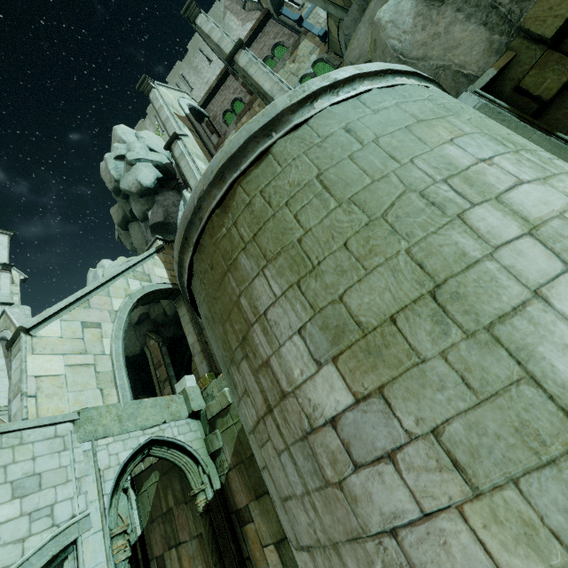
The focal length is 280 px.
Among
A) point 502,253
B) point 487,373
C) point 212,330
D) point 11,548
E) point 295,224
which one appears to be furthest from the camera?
point 11,548

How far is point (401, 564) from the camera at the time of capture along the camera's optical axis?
186 centimetres

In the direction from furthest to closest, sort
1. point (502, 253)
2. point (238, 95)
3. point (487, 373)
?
1. point (238, 95)
2. point (502, 253)
3. point (487, 373)

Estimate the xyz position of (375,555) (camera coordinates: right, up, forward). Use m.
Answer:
(0.64, -1.88, 1.97)

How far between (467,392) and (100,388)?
818 centimetres

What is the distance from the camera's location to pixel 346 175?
8.99 feet

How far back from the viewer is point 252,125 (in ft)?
11.0

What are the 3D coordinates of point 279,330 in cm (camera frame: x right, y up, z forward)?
(-5, -45, 272)

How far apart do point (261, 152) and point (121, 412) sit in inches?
285

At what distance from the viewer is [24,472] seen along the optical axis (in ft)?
17.2

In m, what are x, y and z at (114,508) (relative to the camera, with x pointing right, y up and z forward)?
(-3.60, -4.76, 6.01)

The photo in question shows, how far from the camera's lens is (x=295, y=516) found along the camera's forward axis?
8.85ft

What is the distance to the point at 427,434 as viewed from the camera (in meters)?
1.87

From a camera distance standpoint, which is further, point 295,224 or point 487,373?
point 295,224

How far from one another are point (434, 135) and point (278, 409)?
3.06 meters

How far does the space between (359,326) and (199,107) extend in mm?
23698

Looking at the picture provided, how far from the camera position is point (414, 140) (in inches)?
109

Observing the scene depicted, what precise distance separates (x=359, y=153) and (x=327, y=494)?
9.99 feet

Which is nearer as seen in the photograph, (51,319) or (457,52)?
(457,52)

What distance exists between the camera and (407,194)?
246 cm

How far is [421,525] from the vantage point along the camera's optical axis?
5.93 feet

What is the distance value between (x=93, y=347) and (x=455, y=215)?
8894 millimetres

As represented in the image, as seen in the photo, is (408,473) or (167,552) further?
(167,552)
